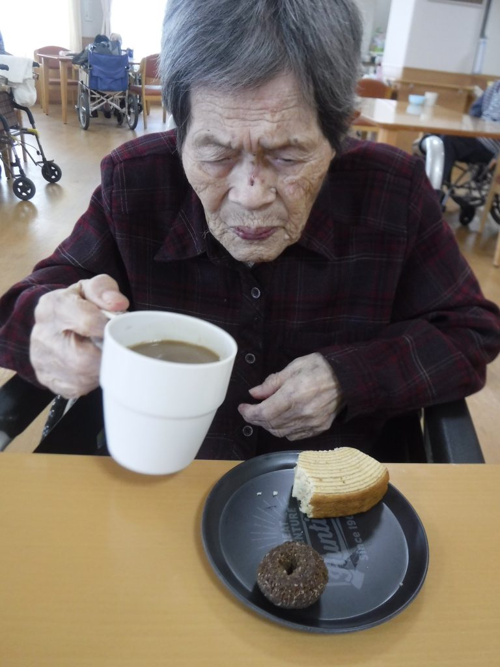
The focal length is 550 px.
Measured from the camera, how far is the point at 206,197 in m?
0.86

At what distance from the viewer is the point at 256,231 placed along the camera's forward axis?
2.87 feet

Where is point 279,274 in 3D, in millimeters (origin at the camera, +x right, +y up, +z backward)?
(54, 108, -1011)

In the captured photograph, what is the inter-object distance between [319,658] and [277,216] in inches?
23.7

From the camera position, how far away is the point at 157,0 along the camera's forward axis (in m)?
9.20

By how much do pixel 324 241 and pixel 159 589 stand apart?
2.16ft

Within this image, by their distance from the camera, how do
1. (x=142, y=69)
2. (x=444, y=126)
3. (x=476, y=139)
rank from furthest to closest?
(x=142, y=69)
(x=476, y=139)
(x=444, y=126)

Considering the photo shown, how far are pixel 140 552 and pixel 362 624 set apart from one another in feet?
0.78

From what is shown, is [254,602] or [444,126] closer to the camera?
[254,602]

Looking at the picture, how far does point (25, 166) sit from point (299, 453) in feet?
18.2

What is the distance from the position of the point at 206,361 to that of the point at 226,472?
0.66ft

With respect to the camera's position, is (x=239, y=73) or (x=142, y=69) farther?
(x=142, y=69)

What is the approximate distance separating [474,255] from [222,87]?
141 inches

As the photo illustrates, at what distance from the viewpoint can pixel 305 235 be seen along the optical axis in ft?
3.24

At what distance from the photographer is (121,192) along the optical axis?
1003 millimetres

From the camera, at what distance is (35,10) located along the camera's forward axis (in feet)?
28.7

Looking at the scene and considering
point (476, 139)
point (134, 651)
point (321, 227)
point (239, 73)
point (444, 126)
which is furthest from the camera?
point (476, 139)

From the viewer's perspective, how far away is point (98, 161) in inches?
223

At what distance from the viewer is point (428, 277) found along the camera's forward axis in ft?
3.44

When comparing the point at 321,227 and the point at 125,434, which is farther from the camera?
the point at 321,227

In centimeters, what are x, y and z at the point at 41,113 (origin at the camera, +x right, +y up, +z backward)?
(-328, 346, -863)

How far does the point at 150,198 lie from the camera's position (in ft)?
3.34

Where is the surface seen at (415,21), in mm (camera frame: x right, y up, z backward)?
(2071, 3902, -6871)
